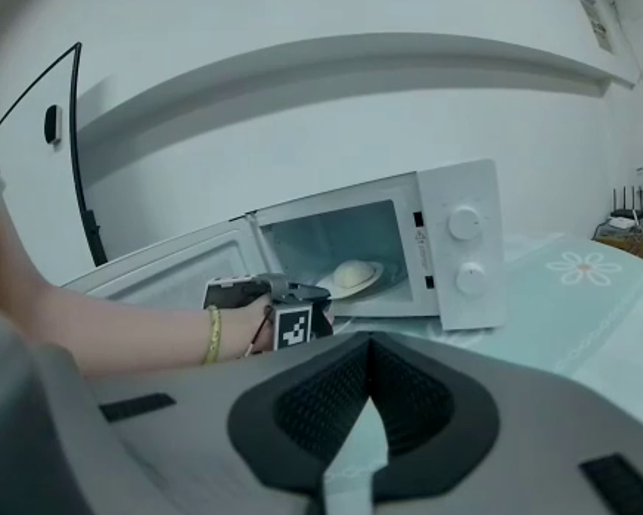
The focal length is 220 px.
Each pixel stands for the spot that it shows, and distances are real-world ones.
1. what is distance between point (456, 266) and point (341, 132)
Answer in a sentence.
The Euclidean distance from point (456, 266) to point (341, 132) measures 672 mm.
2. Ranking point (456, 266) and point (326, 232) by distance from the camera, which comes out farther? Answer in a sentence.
Comparing point (326, 232) and point (456, 266), the more distant object is point (326, 232).
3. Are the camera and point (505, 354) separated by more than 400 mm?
No
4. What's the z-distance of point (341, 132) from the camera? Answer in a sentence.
The camera sees point (341, 132) at a depth of 726 mm.
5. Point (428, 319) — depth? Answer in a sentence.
Point (428, 319) appears at a camera distance of 363 mm.
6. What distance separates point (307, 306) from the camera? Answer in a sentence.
The camera's distance to point (307, 306) comes out to 258 mm.
